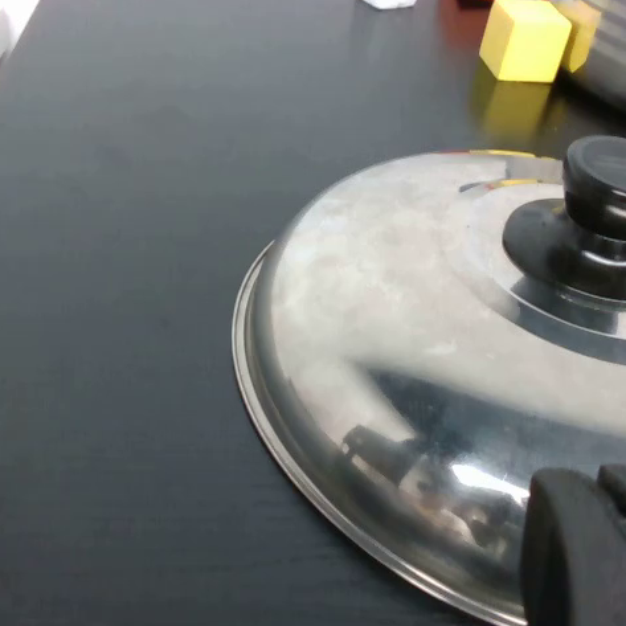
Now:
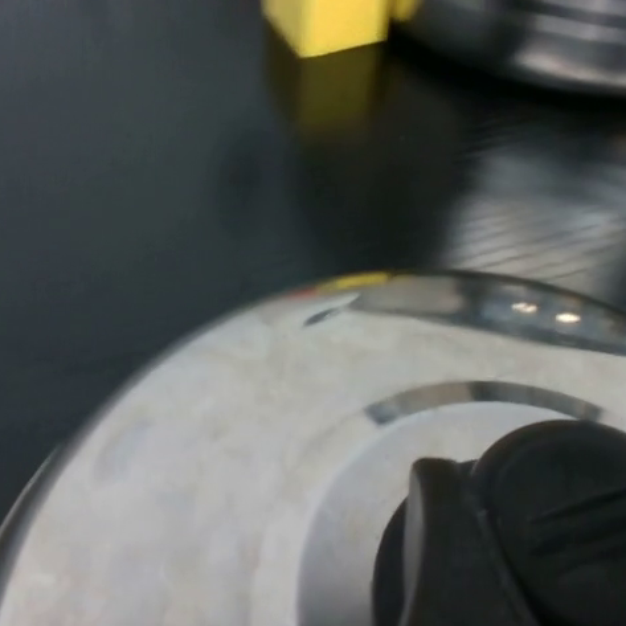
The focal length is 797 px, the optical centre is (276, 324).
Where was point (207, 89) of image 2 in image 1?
[427, 85]
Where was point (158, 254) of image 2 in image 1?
[382, 148]
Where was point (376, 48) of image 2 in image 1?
[548, 87]
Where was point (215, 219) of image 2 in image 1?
[421, 141]
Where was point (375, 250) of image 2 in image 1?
hidden
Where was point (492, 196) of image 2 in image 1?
hidden
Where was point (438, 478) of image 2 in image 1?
on the gripper
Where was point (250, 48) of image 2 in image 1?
[461, 72]
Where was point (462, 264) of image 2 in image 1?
hidden
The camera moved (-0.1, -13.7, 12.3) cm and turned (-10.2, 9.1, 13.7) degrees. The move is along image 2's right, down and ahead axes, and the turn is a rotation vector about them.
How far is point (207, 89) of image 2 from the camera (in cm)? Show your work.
Match in image 1: (427, 85)
Lens distortion: small
With the camera's turn undone = (427, 85) rotated by (10.2, -9.1, -13.7) degrees = (224, -91)
Parallax in y = -91 - 89 = -180 px
Pixels from centre = -91 - 324 = -415 px
Depth = (focal length × move down - pixels from centre × move ahead) / parallax = (797 × (-13.7) - (-415) × 12.3) / (-180) = (-10918.9 - (-5104.5)) / (-180) = -5814.4 / (-180) = 32.3 cm
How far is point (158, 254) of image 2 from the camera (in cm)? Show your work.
Match in image 1: (382, 148)
Lens distortion: small
With the camera's turn undone = (382, 148) rotated by (10.2, -9.1, -13.7) degrees = (193, -13)
Parallax in y = -13 - 254 = -267 px
Pixels from centre = -13 - 324 = -337 px
Depth = (focal length × move down - pixels from centre × move ahead) / parallax = (797 × (-13.7) - (-337) × 12.3) / (-267) = (-10918.9 - (-4145.1)) / (-267) = -6773.8 / (-267) = 25.4 cm
